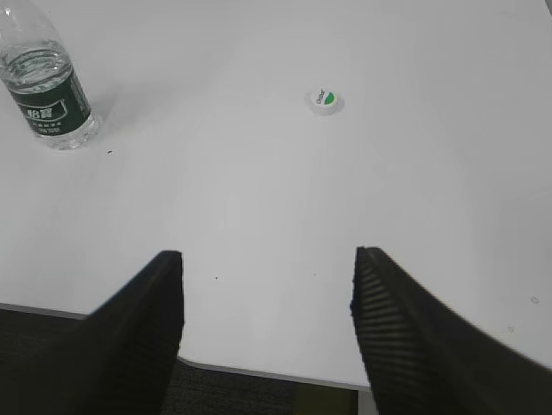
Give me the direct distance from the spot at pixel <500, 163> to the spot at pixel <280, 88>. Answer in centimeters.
Around 24.7cm, point to point.
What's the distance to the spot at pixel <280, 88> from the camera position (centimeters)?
Close to 49.5cm.
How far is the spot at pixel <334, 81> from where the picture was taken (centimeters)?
I'd estimate 50.5cm.
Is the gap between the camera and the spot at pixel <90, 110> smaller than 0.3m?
no
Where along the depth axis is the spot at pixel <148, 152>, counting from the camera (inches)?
Depth: 17.2in.
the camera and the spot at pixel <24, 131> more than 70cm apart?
no
